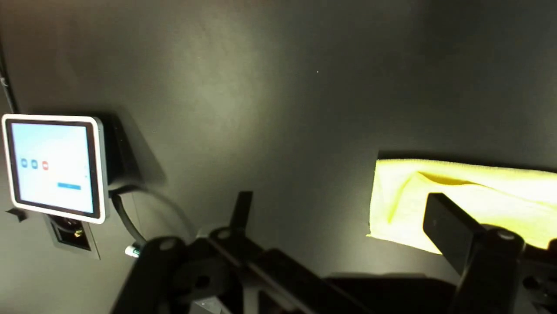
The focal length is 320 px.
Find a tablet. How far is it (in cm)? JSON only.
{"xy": [52, 168], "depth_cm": 62.4}
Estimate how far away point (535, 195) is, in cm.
35.6
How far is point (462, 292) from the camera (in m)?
0.079
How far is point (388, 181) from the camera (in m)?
0.423
